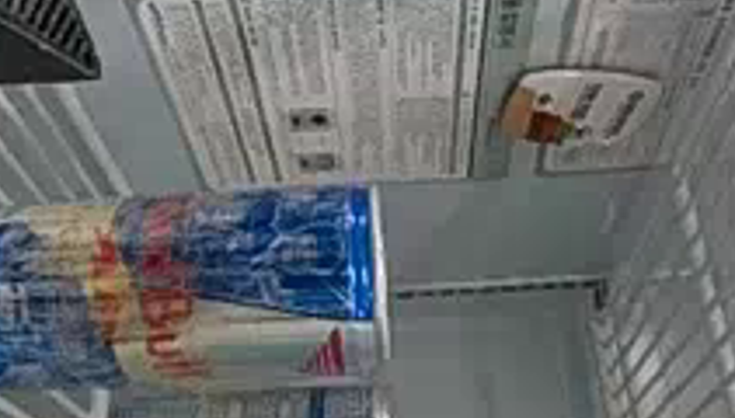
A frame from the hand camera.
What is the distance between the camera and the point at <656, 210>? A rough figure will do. It's about 40 centimeters away.
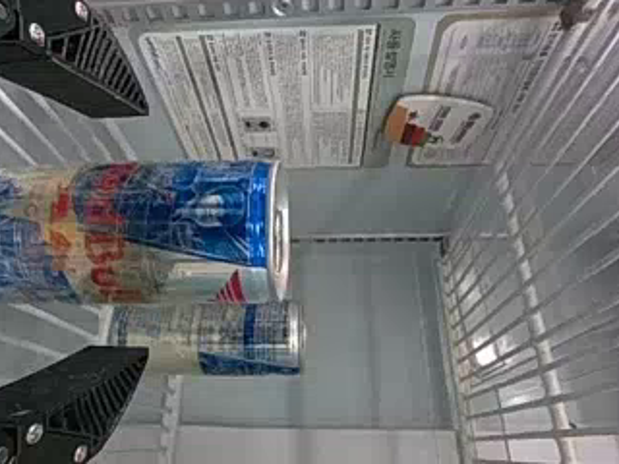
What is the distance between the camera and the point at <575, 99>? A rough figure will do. It's about 21 centimeters away.
